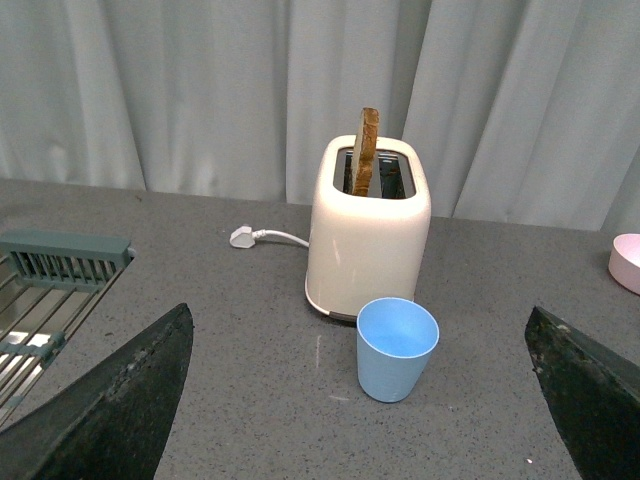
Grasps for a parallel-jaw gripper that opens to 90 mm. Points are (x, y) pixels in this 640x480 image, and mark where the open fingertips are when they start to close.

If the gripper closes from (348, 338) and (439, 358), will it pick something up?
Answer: Yes

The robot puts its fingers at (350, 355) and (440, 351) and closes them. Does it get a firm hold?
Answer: Yes

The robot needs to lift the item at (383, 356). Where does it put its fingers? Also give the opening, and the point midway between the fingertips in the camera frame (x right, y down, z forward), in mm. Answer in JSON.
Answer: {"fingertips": [[349, 332], [439, 356]], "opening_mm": 90, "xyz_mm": [74, 98, 399]}

